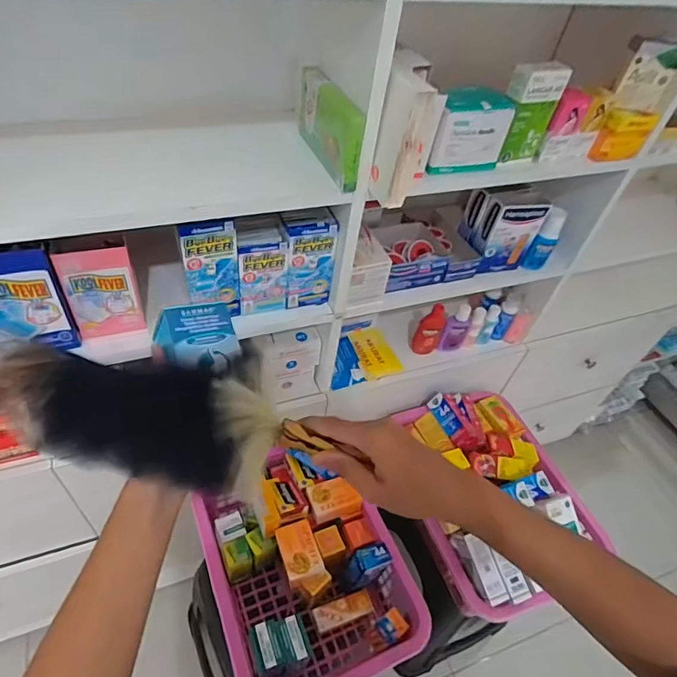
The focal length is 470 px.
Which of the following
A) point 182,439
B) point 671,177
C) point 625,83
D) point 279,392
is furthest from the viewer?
point 671,177

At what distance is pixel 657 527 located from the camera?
1.637 m

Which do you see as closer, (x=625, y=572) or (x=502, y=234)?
(x=625, y=572)

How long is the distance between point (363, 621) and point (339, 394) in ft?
1.348

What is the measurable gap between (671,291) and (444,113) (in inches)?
44.48

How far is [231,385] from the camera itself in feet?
1.145

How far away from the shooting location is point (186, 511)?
123.6 centimetres

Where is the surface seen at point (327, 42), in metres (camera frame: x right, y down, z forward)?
(-0.015, -0.356, 0.567)

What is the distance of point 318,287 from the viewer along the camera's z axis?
736 mm

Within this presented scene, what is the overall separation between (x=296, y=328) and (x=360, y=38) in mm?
457

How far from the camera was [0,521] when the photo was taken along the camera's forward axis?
747 mm

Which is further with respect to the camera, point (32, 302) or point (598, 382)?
point (598, 382)

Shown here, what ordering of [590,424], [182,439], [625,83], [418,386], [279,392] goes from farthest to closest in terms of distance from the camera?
[590,424]
[418,386]
[279,392]
[625,83]
[182,439]

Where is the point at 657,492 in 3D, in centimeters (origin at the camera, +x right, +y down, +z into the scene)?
(107.2, 52.1, 162.7)

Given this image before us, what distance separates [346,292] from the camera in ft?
2.402

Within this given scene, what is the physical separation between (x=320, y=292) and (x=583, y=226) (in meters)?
0.498

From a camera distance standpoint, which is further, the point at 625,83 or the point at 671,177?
the point at 671,177

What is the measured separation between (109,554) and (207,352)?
0.167 meters

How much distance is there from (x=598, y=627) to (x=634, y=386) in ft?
5.466

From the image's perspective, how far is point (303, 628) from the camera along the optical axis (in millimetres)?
835

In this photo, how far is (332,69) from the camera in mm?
580

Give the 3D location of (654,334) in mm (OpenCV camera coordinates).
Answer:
(981, -12, 1512)

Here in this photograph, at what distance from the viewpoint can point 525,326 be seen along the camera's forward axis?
1.044m
